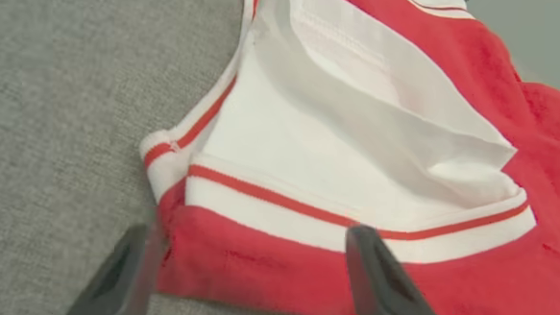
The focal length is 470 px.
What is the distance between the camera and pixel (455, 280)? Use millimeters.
176 millimeters

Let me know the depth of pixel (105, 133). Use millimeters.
140 millimeters

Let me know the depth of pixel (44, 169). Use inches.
4.9 inches

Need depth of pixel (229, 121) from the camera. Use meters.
0.157 meters

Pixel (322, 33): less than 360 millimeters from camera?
yes

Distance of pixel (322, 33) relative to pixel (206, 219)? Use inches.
4.0 inches

